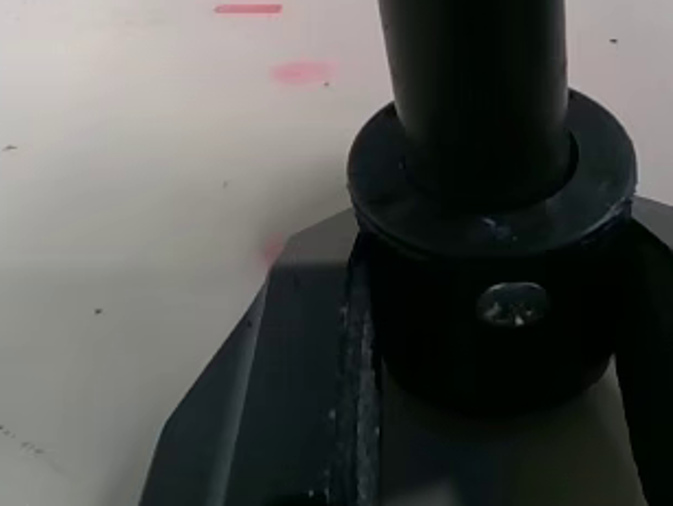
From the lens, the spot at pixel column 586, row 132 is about 81mm away.
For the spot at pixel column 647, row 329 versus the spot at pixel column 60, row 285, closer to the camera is the spot at pixel column 647, row 329.
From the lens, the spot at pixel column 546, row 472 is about 91mm away.
